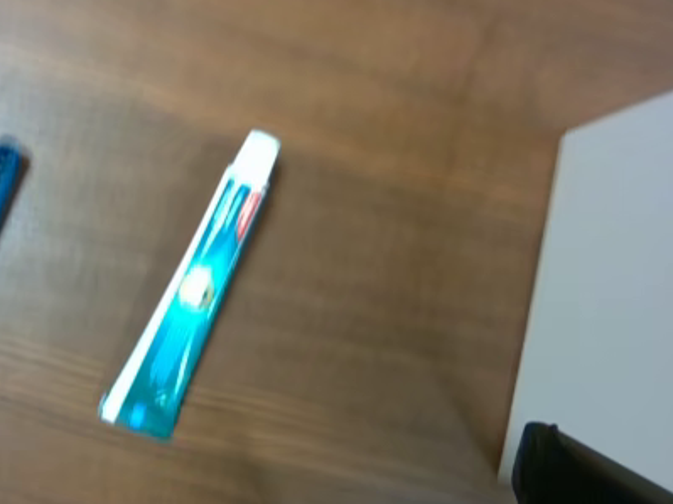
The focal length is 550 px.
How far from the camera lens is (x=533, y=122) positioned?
1.027ft

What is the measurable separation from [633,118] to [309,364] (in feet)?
0.611

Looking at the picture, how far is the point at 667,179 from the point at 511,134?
85mm

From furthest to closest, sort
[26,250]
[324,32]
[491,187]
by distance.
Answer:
[491,187], [324,32], [26,250]

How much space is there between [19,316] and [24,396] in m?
0.037

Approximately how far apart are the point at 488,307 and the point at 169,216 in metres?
0.169

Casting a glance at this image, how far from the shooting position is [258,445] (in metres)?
0.257

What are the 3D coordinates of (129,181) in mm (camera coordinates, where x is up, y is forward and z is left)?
(33, 247, 98)

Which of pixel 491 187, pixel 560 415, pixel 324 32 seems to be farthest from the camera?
pixel 491 187

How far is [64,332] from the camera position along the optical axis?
234mm

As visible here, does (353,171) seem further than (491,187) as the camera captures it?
No

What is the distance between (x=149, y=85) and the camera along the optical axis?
0.253 meters

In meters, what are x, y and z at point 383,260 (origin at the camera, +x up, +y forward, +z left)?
(-0.004, 0.282, -0.022)

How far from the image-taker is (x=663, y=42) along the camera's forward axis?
34.2 cm

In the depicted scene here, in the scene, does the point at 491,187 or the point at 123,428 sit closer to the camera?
the point at 123,428

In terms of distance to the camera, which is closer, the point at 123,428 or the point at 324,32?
the point at 123,428

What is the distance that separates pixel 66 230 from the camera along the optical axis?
0.778 ft

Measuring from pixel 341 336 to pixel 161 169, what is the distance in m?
0.119

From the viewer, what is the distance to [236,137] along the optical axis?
0.866 feet

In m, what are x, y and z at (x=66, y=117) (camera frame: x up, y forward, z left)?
(0.063, 0.240, 0.126)

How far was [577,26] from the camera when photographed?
32.6cm

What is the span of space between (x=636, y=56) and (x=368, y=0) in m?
0.160

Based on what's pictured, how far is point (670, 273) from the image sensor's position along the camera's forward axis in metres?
0.226
